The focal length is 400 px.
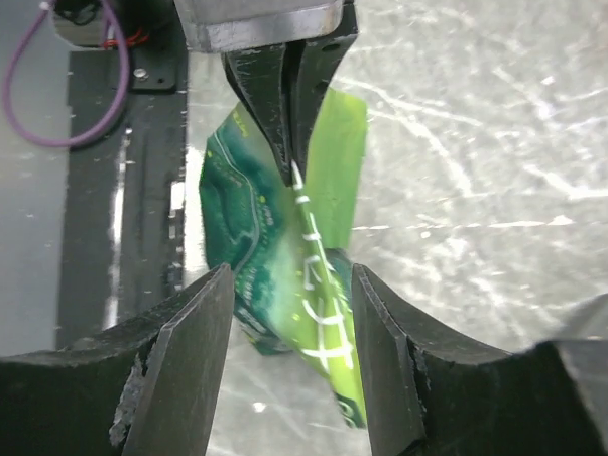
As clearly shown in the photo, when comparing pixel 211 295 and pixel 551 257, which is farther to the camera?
pixel 551 257

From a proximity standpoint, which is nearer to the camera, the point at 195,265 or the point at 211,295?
the point at 211,295

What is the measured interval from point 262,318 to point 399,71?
0.35 m

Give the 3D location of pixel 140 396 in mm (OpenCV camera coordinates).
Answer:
(-28, 29, 69)

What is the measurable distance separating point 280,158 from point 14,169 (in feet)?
1.09

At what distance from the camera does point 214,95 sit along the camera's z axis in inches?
17.38

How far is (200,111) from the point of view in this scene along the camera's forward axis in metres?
0.44

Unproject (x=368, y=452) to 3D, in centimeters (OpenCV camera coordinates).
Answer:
(6.2, 21.6, 37.9)

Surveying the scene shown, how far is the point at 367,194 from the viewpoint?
0.43m

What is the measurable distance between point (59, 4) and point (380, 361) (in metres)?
0.54

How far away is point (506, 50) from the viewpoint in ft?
1.60

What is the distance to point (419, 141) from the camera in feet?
1.48

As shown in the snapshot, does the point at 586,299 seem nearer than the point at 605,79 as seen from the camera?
Yes

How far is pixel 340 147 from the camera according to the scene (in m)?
0.29

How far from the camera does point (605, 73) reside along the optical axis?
1.617 feet

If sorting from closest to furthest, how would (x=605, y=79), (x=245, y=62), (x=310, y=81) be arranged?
(x=245, y=62), (x=310, y=81), (x=605, y=79)

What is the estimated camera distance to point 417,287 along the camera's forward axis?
0.42 meters

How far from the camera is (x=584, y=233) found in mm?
445

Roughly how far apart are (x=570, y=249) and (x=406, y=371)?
465mm

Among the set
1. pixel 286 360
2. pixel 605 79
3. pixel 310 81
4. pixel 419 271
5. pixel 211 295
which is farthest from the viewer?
pixel 605 79

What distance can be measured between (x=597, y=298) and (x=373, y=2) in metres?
0.43

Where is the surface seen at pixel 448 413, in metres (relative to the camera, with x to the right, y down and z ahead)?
(0.020, 0.026, 0.054)

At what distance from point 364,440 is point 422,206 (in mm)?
246
